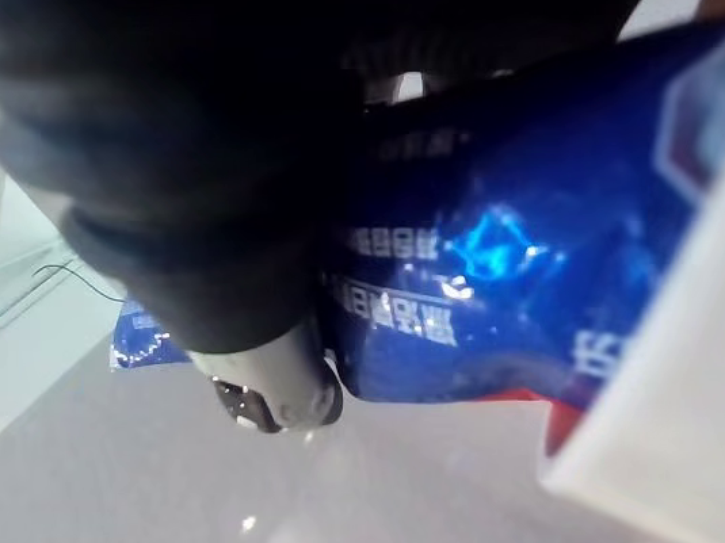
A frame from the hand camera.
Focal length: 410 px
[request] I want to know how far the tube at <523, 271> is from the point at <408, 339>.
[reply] It's about 25 mm.
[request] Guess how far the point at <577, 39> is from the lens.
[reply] 68 mm, roughly.
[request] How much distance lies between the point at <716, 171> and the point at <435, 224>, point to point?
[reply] ~34 mm
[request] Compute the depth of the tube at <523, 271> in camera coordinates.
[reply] 58 mm from the camera.
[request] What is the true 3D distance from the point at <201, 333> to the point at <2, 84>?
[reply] It's about 46 mm.
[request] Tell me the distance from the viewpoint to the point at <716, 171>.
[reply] Roughly 45 mm from the viewpoint.
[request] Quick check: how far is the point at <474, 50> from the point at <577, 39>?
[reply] Straight line: 17 mm.
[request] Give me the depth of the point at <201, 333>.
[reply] Maybe 80 mm.
